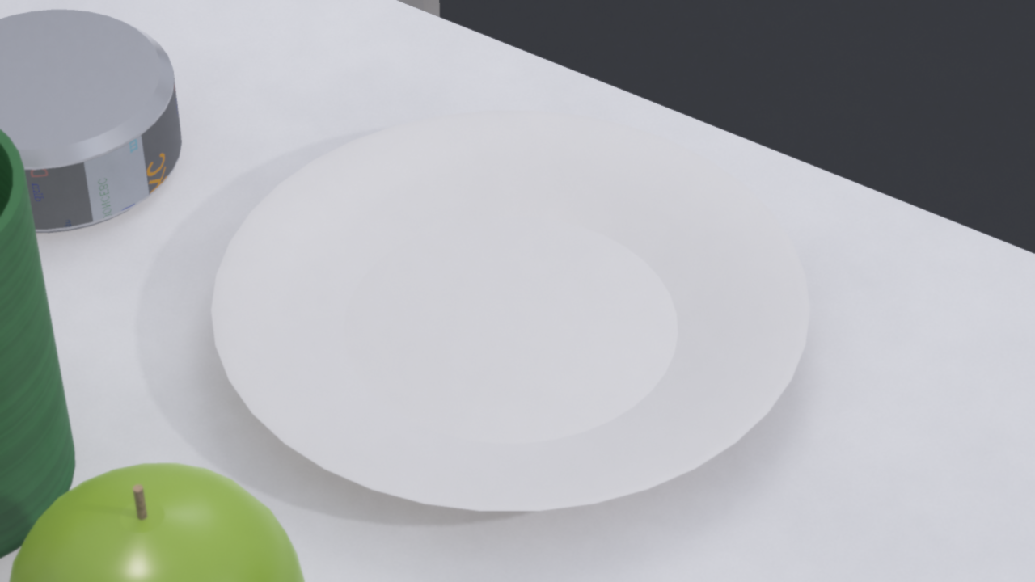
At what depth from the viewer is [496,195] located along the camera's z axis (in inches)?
30.91

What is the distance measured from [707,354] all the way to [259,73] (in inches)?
8.46

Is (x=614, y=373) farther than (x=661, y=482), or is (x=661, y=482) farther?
(x=614, y=373)

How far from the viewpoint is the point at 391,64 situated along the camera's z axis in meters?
0.851

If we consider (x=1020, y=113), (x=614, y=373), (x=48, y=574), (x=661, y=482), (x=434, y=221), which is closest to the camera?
(x=48, y=574)

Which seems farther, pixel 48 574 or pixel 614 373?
pixel 614 373

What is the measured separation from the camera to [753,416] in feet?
2.277

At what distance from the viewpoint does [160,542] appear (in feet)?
1.927

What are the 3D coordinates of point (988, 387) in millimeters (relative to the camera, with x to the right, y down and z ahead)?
(144, 29, 728)

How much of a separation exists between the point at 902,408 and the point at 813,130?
121.0 cm

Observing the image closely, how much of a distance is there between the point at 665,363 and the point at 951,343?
0.297 feet

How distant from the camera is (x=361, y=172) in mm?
783

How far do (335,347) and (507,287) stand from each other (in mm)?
60

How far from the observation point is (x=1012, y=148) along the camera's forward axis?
6.219 feet

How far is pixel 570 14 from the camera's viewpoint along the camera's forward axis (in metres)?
2.033

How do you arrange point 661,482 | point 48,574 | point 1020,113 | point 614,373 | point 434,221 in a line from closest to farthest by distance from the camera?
point 48,574
point 661,482
point 614,373
point 434,221
point 1020,113

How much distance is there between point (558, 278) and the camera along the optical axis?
759mm

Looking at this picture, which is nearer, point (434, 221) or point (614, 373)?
point (614, 373)

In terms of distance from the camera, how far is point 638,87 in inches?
77.01

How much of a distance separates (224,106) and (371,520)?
0.672 ft

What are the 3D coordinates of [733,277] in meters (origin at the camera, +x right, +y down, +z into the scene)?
(0.068, -0.004, 0.748)

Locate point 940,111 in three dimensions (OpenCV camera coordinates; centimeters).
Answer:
(34.3, -14.5, 193.1)

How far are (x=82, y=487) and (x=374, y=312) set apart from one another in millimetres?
160
